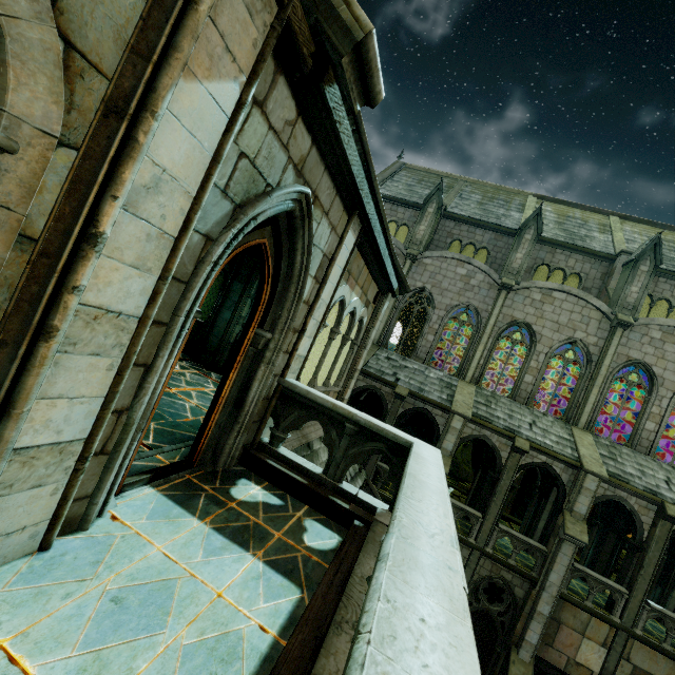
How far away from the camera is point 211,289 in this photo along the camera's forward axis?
59250 millimetres

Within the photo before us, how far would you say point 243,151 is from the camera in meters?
2.57

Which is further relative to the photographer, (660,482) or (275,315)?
(660,482)

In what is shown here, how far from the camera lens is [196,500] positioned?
135 inches

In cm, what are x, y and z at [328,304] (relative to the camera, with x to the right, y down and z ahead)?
(-14, -52, 527)

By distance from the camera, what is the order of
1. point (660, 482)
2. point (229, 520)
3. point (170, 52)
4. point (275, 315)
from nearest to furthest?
point (170, 52), point (229, 520), point (275, 315), point (660, 482)

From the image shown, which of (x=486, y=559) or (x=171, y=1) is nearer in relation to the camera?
(x=171, y=1)

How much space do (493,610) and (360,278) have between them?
17.6m

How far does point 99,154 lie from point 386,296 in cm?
770

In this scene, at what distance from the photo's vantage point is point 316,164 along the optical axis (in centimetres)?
355

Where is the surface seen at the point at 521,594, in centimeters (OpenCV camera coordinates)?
(830, 1158, 1522)

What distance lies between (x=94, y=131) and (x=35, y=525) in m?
2.37

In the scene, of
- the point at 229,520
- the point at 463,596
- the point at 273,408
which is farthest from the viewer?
the point at 273,408

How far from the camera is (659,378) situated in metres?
17.6

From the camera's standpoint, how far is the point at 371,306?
28.1ft

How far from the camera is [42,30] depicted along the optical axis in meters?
1.42

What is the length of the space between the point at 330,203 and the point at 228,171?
187cm

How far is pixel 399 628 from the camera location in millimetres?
1019

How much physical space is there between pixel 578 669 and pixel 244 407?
66.2 ft

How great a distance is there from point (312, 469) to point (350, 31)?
14.8ft

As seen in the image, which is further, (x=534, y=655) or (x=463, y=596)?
(x=534, y=655)

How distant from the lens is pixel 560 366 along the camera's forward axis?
108ft

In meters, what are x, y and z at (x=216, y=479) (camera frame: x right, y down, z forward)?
(-1.42, 1.67, 3.97)
